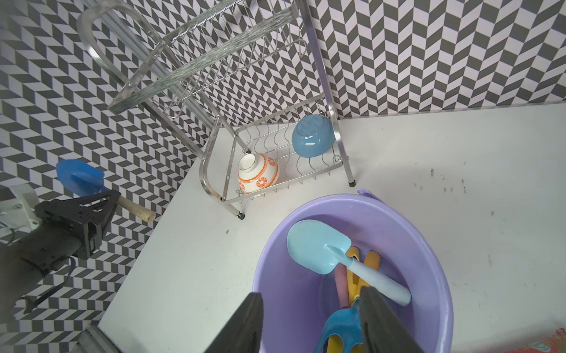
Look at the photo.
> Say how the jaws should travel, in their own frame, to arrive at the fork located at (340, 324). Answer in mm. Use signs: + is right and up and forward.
(51, -175, 90)
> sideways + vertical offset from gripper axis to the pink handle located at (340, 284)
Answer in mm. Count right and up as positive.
(66, -196)
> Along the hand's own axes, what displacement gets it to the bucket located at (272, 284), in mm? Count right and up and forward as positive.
(-36, -137, 115)
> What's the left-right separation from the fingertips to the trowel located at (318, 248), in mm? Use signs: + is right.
27
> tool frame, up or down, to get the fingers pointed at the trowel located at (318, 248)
down
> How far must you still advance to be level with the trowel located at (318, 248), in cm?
16.1
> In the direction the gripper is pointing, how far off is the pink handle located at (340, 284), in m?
0.163
